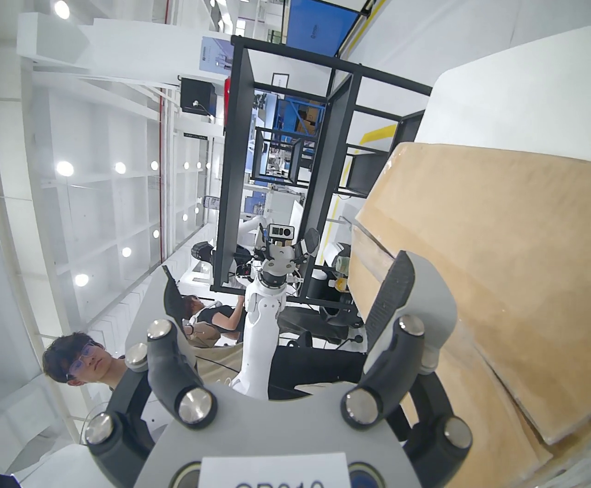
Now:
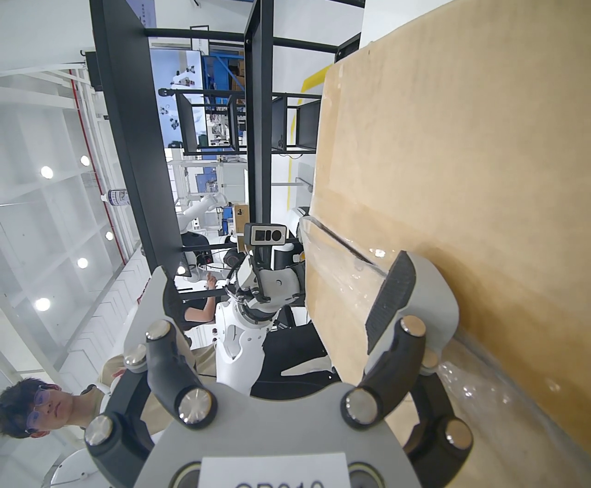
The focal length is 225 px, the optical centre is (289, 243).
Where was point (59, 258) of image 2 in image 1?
[109, 243]
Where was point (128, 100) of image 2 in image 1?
[238, 133]
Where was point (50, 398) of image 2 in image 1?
[94, 352]
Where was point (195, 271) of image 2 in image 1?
[232, 279]
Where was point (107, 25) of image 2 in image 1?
[240, 80]
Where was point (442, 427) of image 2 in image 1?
on the gripper
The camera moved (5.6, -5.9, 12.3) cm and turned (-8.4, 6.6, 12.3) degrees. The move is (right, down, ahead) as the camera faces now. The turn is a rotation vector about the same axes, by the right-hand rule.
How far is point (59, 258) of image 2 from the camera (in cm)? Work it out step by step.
In image 1: (109, 243)
Lens distortion: too large to triangulate
Depth by eye: about 396.7 cm
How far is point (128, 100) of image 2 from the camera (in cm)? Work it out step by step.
In image 1: (238, 133)
Lens distortion: too large to triangulate
Depth by eye: about 49.9 cm
